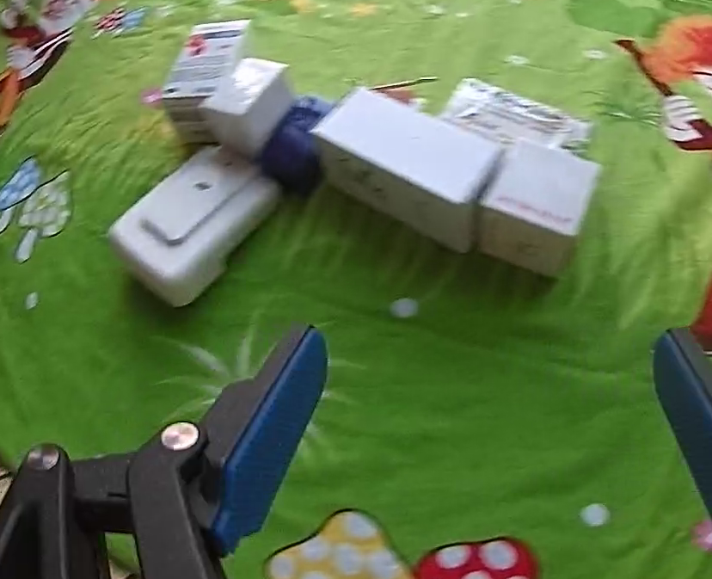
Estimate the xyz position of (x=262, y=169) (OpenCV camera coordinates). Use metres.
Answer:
(-0.050, -0.061, 0.270)

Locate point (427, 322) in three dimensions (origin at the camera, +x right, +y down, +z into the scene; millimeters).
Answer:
(31, 15, 234)

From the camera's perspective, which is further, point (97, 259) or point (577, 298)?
point (97, 259)

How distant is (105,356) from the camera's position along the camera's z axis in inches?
10.26

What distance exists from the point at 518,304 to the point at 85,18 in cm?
47.3

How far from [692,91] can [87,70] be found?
0.455 m

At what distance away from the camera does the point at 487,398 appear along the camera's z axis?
0.704 ft

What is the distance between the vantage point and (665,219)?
0.226 metres

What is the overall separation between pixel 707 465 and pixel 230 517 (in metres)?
0.078

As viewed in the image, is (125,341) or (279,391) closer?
(279,391)

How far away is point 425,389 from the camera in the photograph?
222 millimetres

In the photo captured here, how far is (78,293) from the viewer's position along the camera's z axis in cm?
28.0

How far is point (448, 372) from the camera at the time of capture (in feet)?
0.730

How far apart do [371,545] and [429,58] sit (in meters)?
0.271

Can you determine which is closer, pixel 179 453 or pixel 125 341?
pixel 179 453

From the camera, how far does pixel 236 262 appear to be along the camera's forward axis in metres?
0.266

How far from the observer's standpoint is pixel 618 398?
201 millimetres

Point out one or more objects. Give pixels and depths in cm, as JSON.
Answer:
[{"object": "long white box", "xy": [406, 159], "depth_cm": 22.1}, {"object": "small white box", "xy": [252, 106], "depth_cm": 24.8}, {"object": "silver packet", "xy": [516, 113], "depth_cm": 24.0}, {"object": "green cartoon cloth", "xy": [483, 384], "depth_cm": 21.8}, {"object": "printed white box", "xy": [205, 65], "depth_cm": 28.0}, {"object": "white cube box", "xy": [540, 203], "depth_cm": 20.1}]
